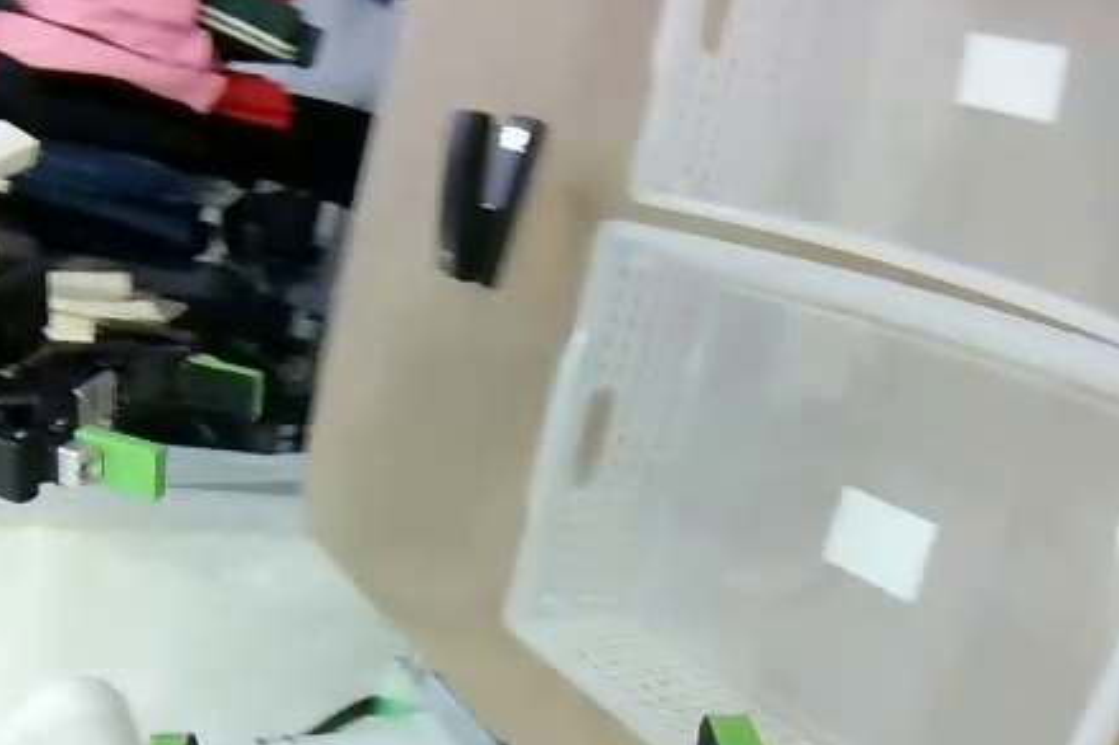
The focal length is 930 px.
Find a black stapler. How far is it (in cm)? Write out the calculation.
Pixel: (487, 194)
Opposite edges: (459, 281), (500, 118)
Apparent size = √((500 - 459)² + (281 - 118)²) = 168 px
Real size ≈ 11.6 cm
Distance = focal length × real size / apparent size = 930 × 11.6 / 168 = 64.2 cm
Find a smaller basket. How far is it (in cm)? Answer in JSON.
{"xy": [690, 138], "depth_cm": 40.1}
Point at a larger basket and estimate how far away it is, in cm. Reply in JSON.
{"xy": [639, 621], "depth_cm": 48.8}
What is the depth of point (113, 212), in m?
1.62
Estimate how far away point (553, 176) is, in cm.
57.5
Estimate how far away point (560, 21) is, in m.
0.57
